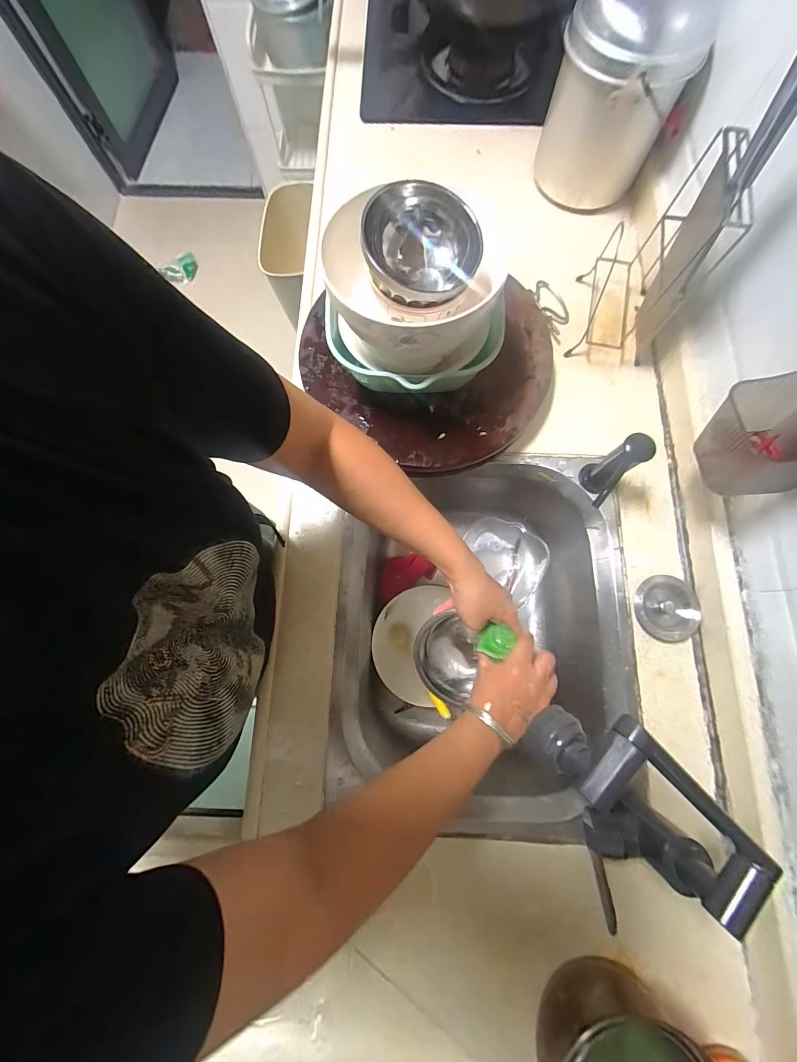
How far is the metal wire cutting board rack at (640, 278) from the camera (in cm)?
50.8
